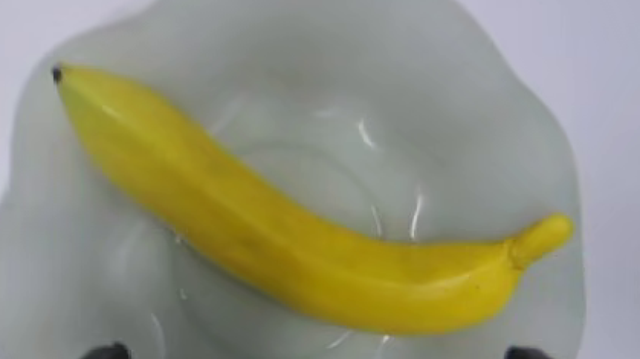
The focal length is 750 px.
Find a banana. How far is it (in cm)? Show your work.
Pixel: (284, 236)
Opposite edges: (92, 158), (513, 290)
Size in pixels = sqrt((513 - 92)^2 + (290 - 158)^2) = 441 px
Physical size ≈ 16.4 cm
Depth = focal length * physical size / size in pixels = 750 * 16.4 / 441 = 27.9 cm
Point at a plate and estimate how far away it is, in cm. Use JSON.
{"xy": [451, 90], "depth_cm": 28.9}
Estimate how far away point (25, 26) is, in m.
0.29
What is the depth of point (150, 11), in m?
0.25
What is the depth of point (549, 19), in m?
0.34
